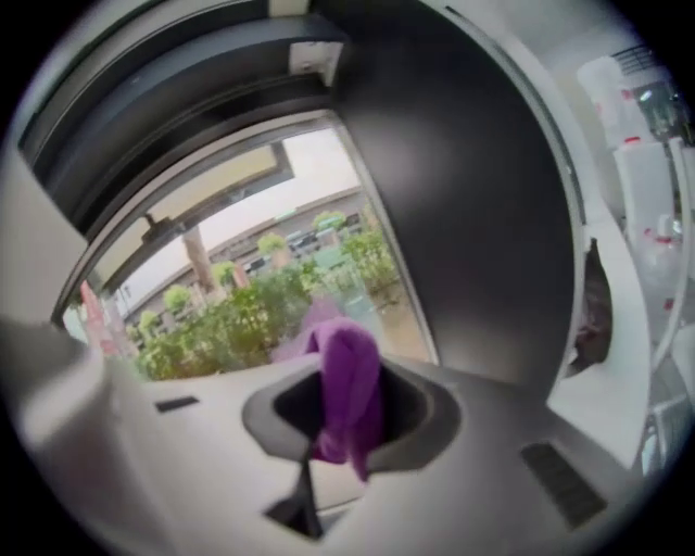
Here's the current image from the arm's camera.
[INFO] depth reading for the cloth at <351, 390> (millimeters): 77
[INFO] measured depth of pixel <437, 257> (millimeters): 107
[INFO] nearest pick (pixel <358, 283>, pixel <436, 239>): pixel <436, 239>
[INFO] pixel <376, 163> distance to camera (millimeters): 109
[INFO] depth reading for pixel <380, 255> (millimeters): 143
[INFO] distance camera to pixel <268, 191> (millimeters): 121
